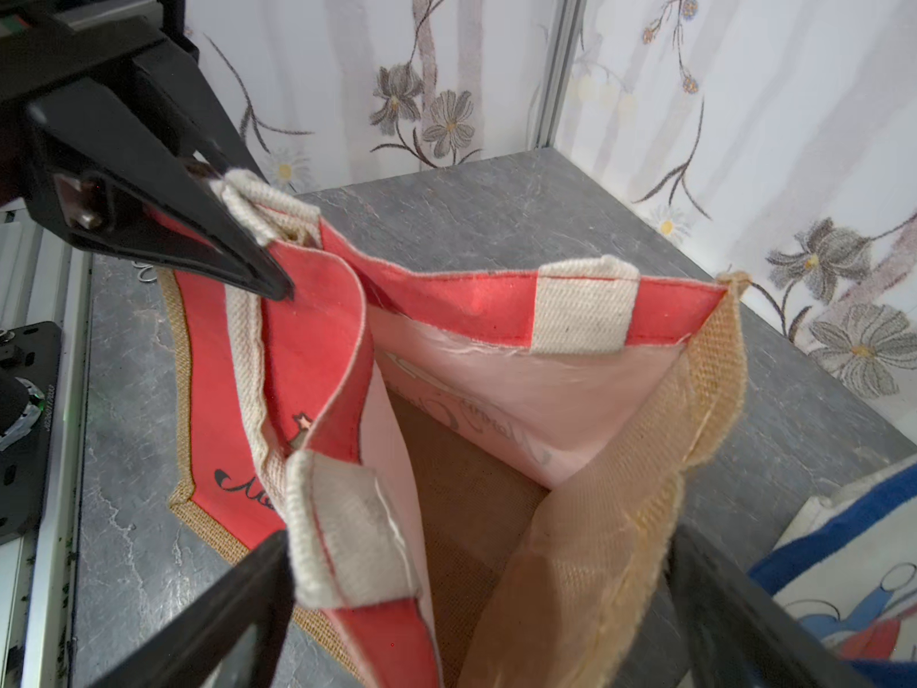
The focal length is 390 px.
Prompt: Along the gripper's pointing direction, would the bag located at (477, 500) lie beyond a 10 cm advance? Return a boolean.
Response: true

